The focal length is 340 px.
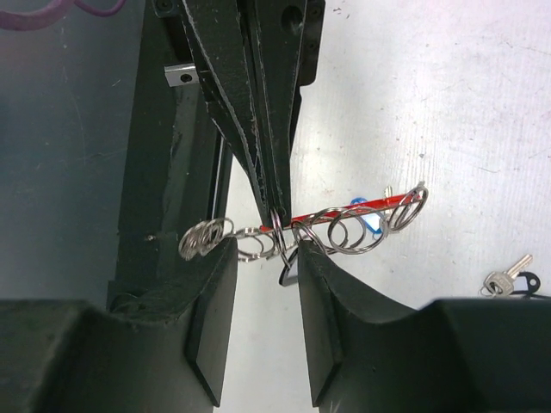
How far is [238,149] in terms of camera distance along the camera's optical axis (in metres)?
0.163

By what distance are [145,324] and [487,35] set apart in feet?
1.459

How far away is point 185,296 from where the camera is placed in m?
0.082

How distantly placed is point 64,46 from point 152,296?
0.571 m

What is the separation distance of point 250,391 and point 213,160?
11.46 inches

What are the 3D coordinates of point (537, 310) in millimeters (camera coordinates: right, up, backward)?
(26, -10, -33)

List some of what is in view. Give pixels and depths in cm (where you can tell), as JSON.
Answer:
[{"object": "hanging black tag", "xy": [289, 272]}, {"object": "black-tagged key", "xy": [508, 280], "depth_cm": 34.2}]

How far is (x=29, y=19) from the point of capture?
523 mm

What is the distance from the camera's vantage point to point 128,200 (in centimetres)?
46.5

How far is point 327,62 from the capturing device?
402 millimetres

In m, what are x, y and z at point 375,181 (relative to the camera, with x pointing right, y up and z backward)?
(0.115, 0.027, -0.383)

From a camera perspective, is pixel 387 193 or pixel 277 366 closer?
pixel 387 193

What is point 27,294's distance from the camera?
508 millimetres

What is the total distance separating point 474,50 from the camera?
360mm

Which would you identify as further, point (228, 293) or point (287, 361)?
point (287, 361)

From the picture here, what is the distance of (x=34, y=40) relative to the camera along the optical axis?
519 millimetres

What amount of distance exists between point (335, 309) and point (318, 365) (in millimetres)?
21

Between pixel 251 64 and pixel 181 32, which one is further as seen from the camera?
pixel 181 32
